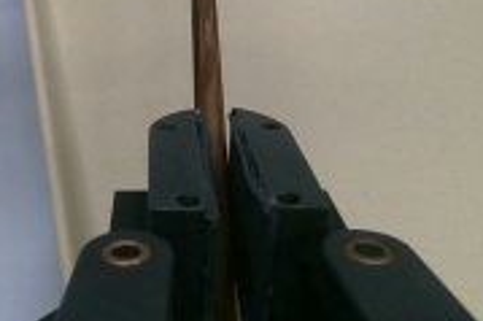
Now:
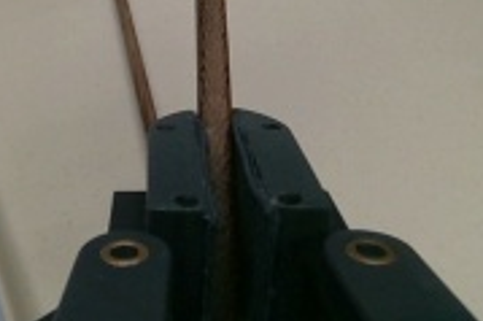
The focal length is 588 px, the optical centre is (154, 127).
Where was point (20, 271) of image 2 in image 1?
[82, 200]
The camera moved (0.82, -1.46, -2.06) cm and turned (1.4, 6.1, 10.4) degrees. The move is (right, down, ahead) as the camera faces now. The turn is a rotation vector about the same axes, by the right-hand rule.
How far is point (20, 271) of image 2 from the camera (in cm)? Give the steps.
In image 1: (82, 200)
Lens distortion: small
With the camera's turn undone = (82, 200) rotated by (-1.4, -6.1, -10.4) degrees = (33, 234)
Disparity in y = 234 - 271 = -37 px
Pixels from centre = 234 - 127 = 107 px
Depth = (focal length * move down - pixels from centre * move ahead) / disparity = (588 * (-1.46) - 107 * (-2.06)) / (-37) = (-858.48 - (-220.42)) / (-37) = -638.06 / (-37) = 17.2 cm
